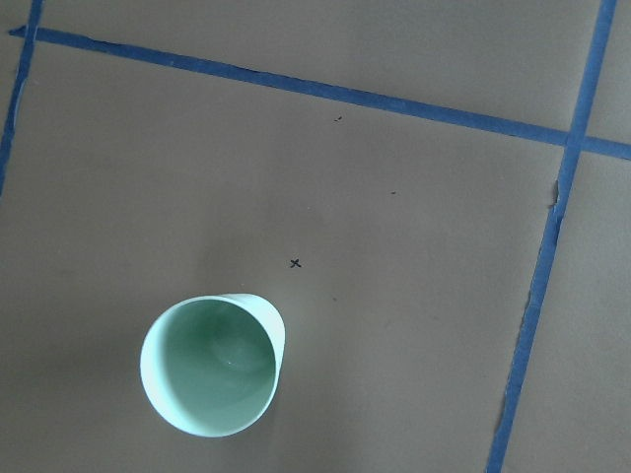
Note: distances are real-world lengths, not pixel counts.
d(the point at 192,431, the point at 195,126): 204 millimeters
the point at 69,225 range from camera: 340 millimeters
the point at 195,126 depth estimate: 330 millimeters
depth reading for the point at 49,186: 341 millimeters
